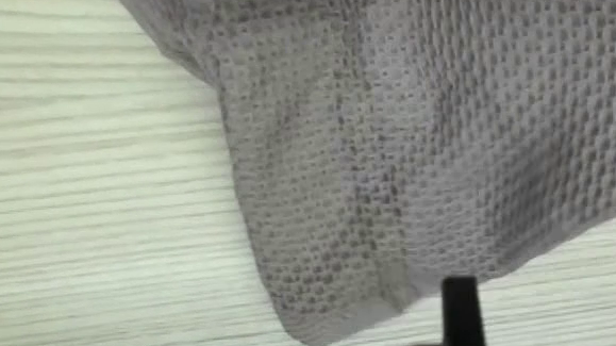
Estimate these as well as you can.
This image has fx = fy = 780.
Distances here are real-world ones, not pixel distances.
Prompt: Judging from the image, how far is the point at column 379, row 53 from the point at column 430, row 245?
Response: My estimate is 7.0 cm.

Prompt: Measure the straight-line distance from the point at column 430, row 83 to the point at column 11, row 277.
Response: Close to 18.6 cm.

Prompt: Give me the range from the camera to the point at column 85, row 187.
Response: That's 31.9 cm.

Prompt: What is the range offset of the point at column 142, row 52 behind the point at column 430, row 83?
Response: 4.9 cm behind.

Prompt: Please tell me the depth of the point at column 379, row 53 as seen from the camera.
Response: The point at column 379, row 53 sits about 26.2 cm away.

